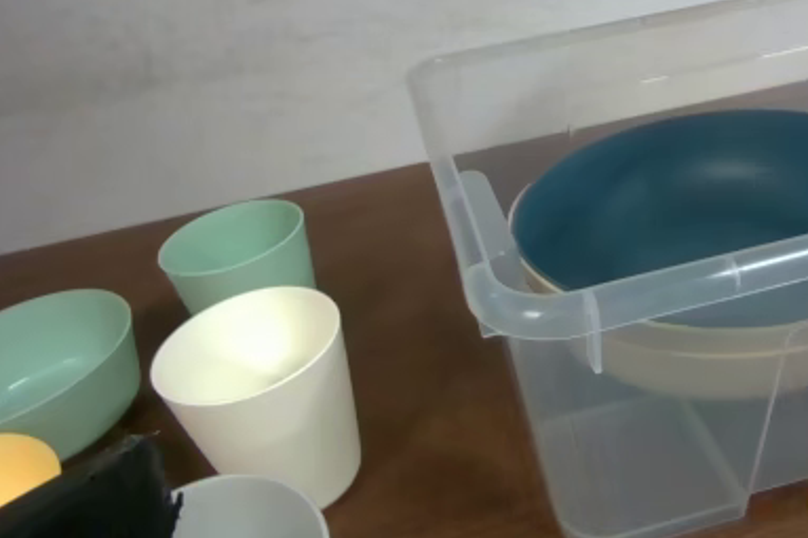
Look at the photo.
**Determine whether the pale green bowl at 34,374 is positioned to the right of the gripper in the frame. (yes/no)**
no

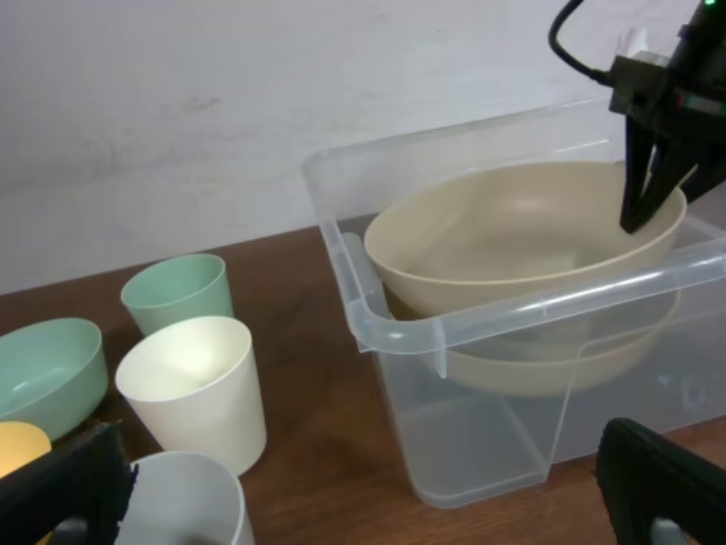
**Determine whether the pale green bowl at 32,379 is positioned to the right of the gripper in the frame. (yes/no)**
no

